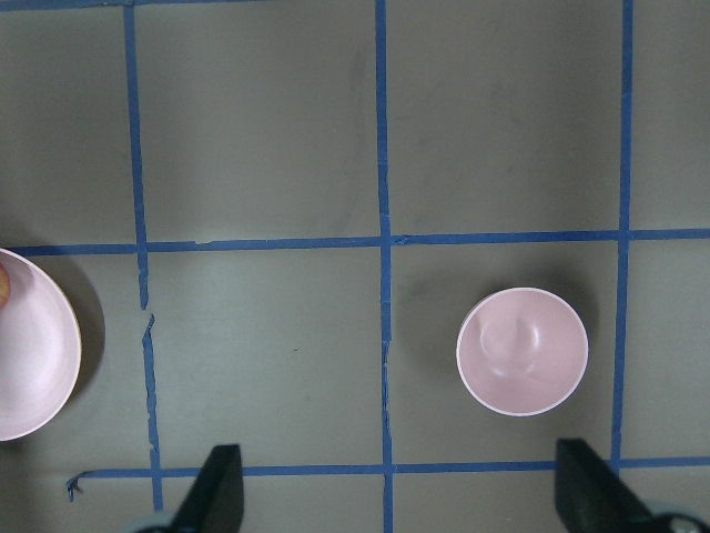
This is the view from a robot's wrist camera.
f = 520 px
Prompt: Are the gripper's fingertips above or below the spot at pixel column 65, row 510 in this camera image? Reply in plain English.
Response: In the camera image, the gripper's fingertips are above the spot at pixel column 65, row 510.

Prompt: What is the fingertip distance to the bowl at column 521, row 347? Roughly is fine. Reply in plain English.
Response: It's 40 cm.

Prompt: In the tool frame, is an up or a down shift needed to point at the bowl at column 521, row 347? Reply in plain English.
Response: The gripper should go down.

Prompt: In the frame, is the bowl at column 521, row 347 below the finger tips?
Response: No.

